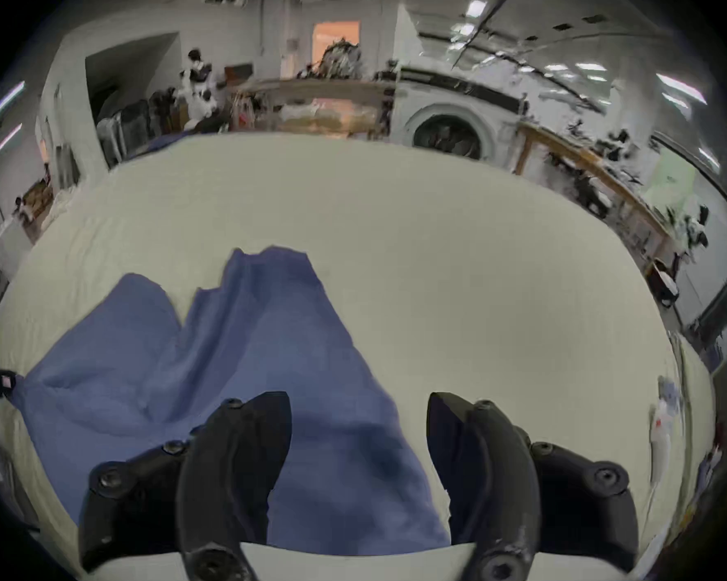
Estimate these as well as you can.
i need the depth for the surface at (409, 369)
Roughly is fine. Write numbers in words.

Nineteen centimetres.

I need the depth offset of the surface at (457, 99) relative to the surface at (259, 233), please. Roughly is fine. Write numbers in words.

Forty-seven centimetres.

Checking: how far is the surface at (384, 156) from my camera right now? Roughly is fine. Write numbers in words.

Fifty centimetres.

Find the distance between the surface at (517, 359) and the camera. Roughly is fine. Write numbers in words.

Twenty centimetres.

